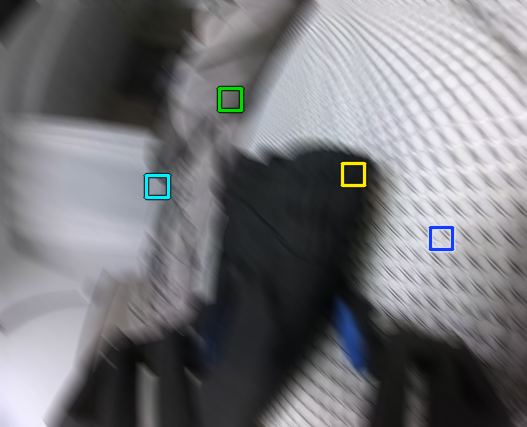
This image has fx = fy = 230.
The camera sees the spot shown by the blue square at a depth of 7.4 cm.
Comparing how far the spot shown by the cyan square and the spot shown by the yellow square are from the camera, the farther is the spot shown by the cyan square.
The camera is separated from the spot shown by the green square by 46.9 cm.
